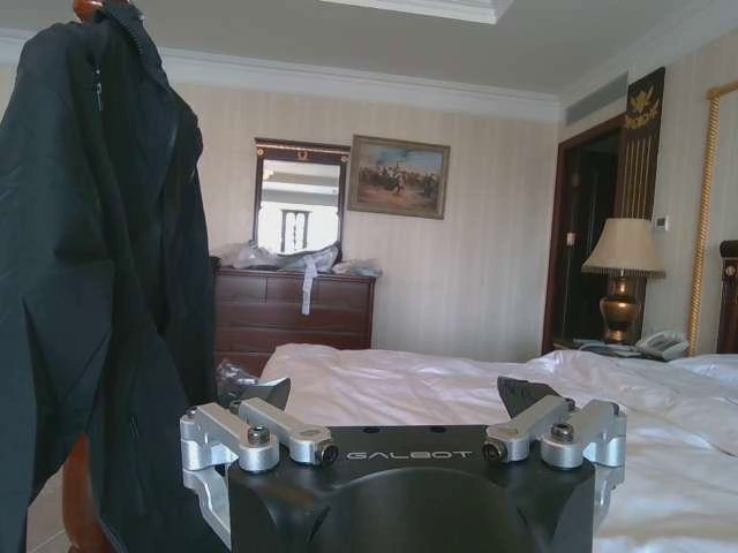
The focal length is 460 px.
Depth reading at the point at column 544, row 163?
approximately 3.96 m
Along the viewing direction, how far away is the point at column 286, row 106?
approximately 3.67 m
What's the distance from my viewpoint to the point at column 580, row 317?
approximately 3.87 m
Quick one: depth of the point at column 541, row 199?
approximately 3.97 m
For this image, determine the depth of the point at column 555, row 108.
approximately 3.96 m
